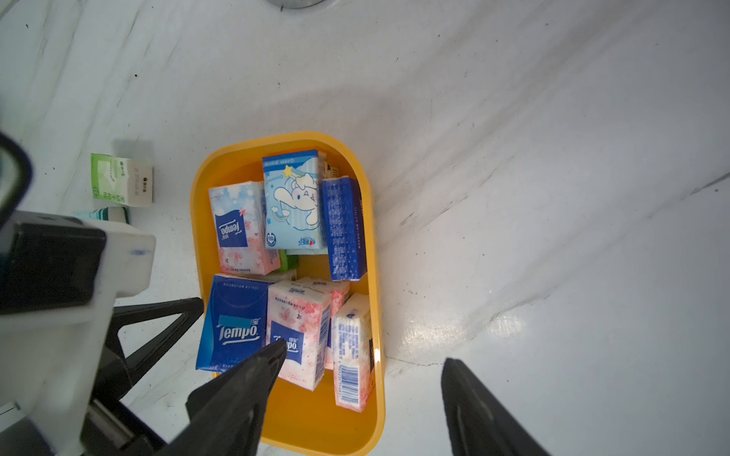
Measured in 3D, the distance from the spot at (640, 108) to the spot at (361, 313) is 23.9 cm.
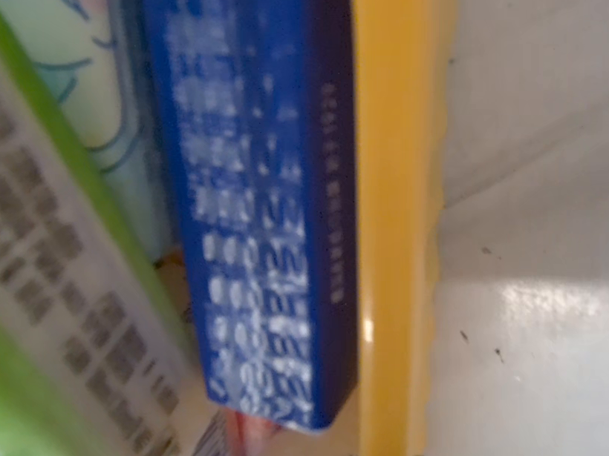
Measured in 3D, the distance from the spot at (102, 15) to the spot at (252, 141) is 2.4 cm.
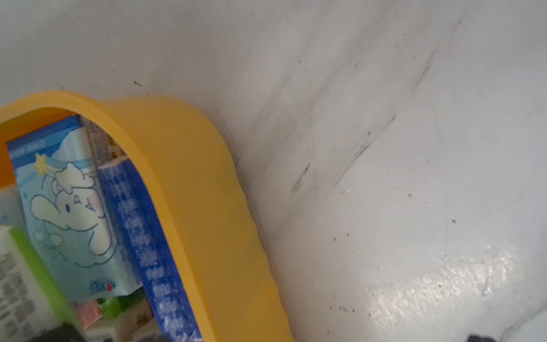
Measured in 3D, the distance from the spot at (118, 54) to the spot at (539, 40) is 19.6 cm.
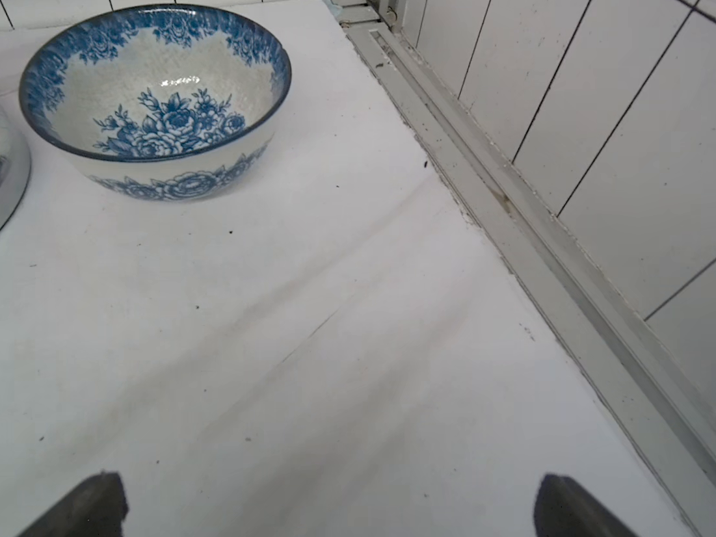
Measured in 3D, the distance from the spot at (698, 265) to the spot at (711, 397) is 6.3 cm.
